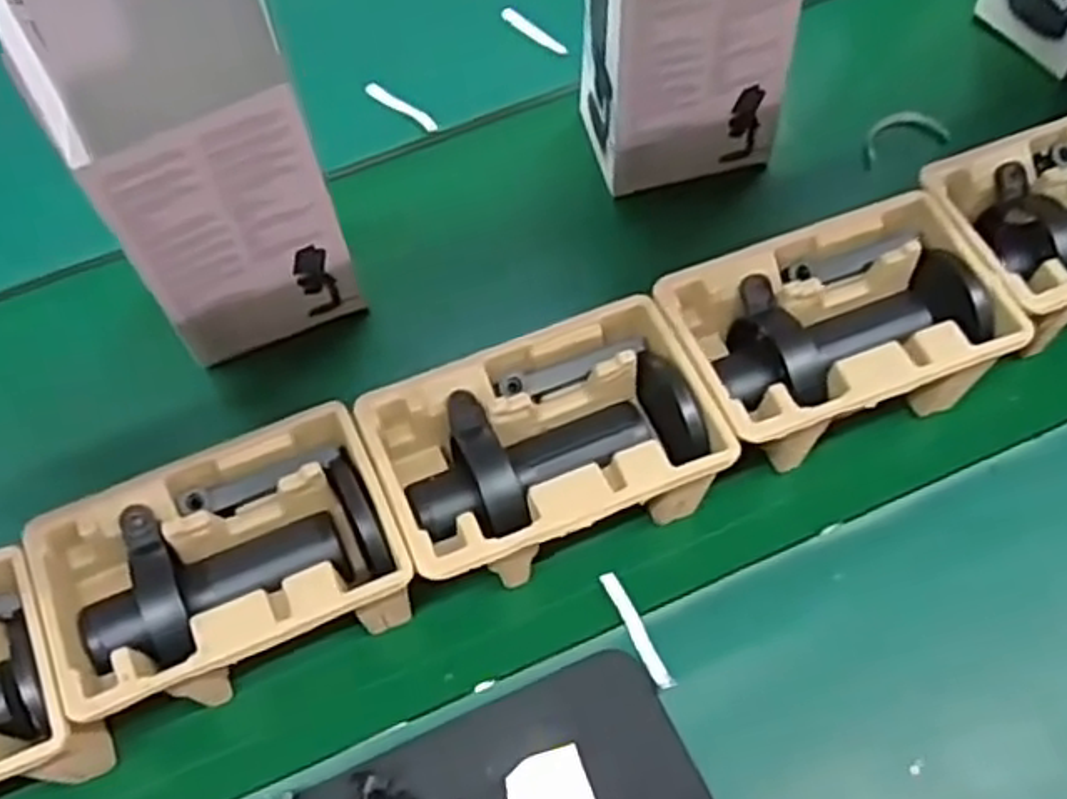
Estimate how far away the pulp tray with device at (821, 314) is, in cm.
71.9
